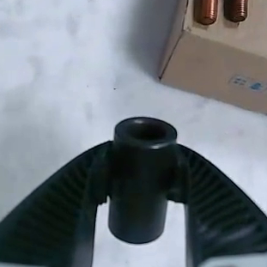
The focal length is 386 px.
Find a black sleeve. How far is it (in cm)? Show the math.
Position in the image: (140, 187)
Edge pixels: (146, 243), (149, 118)
Apparent span = √((149 - 146)² + (243 - 118)²) = 125 px
True span ≈ 4.3 cm
Distance from the camera = focal length · true span / apparent span = 386 · 4.3 / 125 = 13.3 cm
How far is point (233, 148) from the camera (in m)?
0.209
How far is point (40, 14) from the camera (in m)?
0.219
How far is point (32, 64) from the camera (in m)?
0.205
